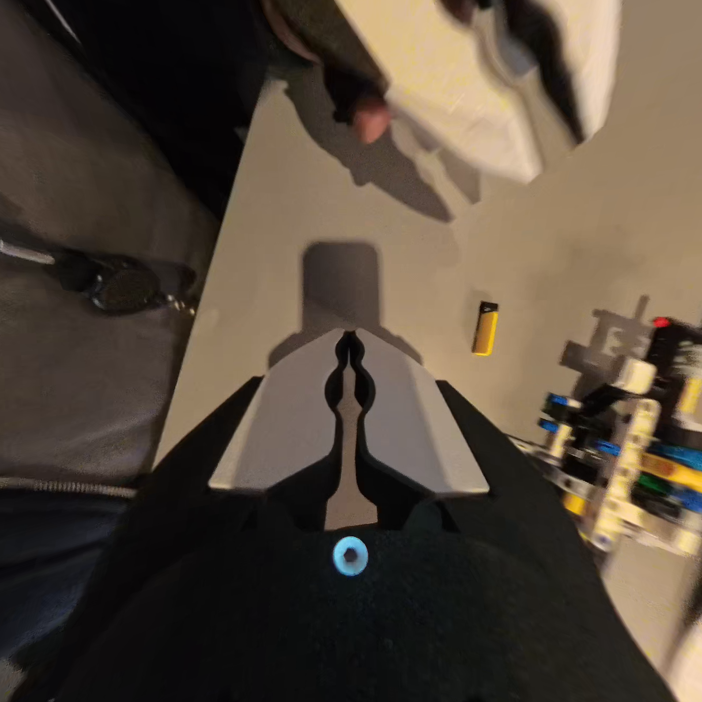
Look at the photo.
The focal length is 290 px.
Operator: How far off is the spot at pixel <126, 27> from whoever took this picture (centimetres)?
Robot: 14.1 centimetres.
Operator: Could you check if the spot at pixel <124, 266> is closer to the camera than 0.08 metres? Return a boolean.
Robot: False
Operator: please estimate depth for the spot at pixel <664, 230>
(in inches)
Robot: 6.9 inches.
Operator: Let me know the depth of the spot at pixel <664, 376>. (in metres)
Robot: 0.136 metres.
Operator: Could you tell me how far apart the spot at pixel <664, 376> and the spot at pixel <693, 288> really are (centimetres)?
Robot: 8.5 centimetres.
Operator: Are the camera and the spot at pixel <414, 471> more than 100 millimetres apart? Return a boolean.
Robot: False
